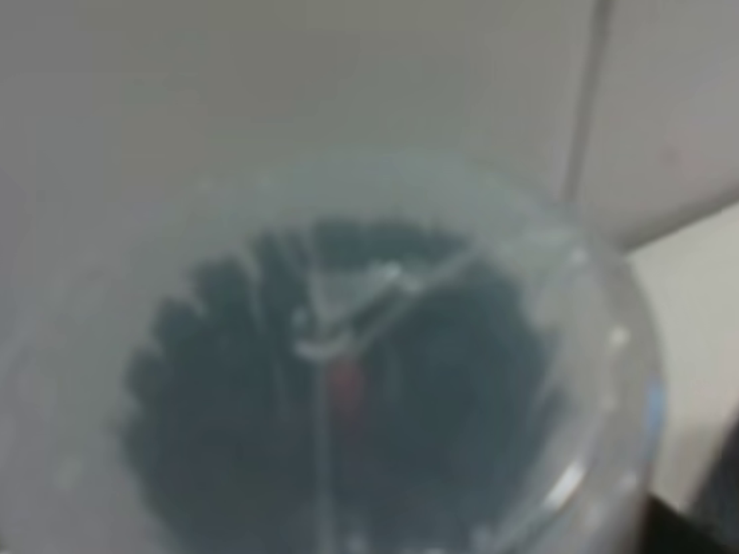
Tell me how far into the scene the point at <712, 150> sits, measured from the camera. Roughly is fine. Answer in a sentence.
In camera coordinates, the point at <712, 150> has a depth of 62 centimetres.
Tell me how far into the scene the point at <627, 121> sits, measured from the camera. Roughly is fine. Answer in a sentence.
In camera coordinates, the point at <627, 121> has a depth of 55 centimetres.
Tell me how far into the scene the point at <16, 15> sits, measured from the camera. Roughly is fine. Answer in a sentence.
In camera coordinates, the point at <16, 15> has a depth of 31 centimetres.
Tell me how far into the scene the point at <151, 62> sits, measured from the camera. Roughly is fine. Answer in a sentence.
In camera coordinates, the point at <151, 62> has a depth of 35 centimetres.
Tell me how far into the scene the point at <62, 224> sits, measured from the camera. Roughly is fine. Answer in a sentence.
In camera coordinates, the point at <62, 224> has a depth of 38 centimetres.
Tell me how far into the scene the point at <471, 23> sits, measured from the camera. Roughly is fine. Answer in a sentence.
In camera coordinates, the point at <471, 23> has a depth of 43 centimetres.
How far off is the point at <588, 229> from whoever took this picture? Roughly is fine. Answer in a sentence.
The depth of the point at <588, 229> is 61 centimetres.
